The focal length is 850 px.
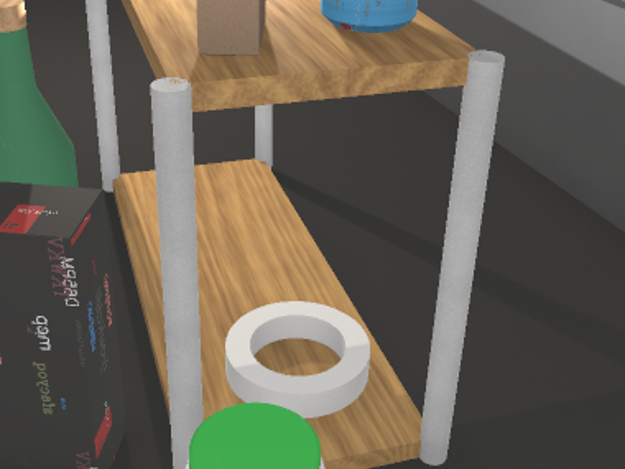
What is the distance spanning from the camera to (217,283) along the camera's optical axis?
789mm

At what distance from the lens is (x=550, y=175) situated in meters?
1.024

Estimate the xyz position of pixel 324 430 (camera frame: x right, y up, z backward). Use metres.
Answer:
(0.008, -0.143, -0.635)

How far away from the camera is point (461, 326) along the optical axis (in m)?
0.570

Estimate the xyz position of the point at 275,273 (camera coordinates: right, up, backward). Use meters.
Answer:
(-0.035, -0.037, -0.806)

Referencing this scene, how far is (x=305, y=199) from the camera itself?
96.4cm

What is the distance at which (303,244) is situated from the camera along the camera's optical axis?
85.3 cm

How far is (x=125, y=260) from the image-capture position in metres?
0.845

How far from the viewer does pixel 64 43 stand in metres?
1.394

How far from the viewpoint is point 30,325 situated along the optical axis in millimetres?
526

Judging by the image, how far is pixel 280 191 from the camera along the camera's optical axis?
0.944 meters

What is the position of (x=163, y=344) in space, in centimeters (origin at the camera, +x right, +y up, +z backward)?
(-12.4, -9.1, -71.1)
